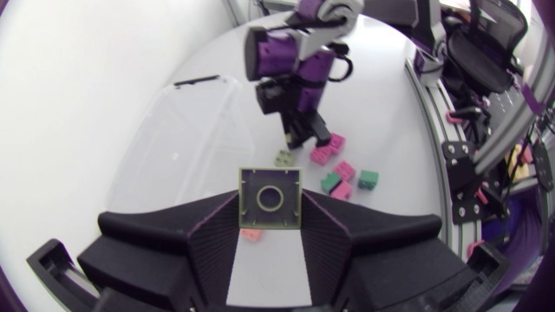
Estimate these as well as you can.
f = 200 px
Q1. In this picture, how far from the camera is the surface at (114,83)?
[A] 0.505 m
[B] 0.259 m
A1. A

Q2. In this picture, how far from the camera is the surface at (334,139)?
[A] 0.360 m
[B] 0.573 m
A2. A

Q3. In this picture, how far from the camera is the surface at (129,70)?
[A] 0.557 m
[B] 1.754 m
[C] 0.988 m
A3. A

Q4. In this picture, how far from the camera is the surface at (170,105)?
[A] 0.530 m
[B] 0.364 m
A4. B

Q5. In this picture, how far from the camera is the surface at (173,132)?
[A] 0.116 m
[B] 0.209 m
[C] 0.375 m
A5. C

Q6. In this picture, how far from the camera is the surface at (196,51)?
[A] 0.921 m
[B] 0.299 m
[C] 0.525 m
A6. A

